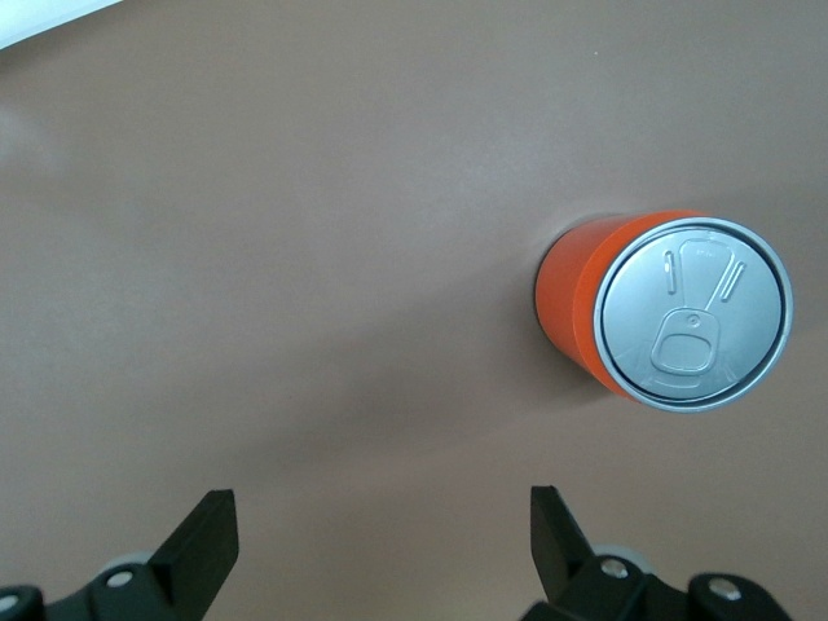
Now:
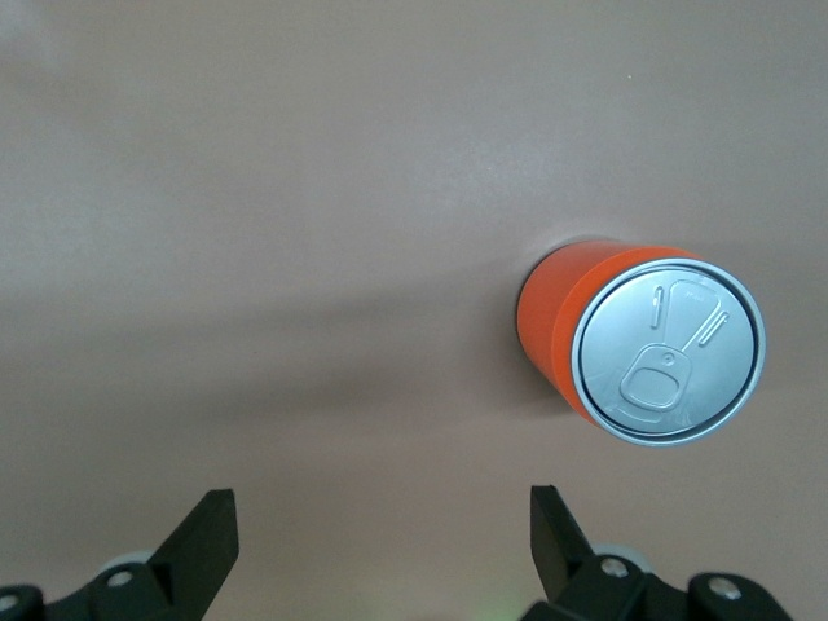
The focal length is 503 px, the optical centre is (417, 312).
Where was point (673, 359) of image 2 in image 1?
[698, 319]
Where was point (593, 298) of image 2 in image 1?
[604, 276]
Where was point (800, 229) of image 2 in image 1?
[803, 162]
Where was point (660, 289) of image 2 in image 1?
[669, 253]
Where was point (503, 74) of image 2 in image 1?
[472, 79]
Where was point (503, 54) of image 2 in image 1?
[468, 61]
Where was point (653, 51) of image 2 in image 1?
[614, 23]
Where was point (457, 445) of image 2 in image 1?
[505, 448]
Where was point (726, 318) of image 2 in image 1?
[743, 268]
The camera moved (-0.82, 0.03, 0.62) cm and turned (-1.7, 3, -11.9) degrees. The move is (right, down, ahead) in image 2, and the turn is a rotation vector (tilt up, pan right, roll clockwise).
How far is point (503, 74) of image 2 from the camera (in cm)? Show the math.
Same point in image 1: (472, 79)
Lens distortion: small
Corrected for the turn = (472, 79) rotated by (1.7, -3, 11.9) degrees = (495, 76)
Parallax in x = 495 − 503 = -8 px, too small to triangulate
Depth ≈ 57.6 cm
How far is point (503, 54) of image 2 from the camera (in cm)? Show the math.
Same point in image 1: (468, 61)
Lens distortion: small
Corrected for the turn = (468, 61) rotated by (1.7, -3, 11.9) degrees = (495, 57)
Parallax in x = 495 − 503 = -8 px, too small to triangulate
Depth ≈ 57.2 cm
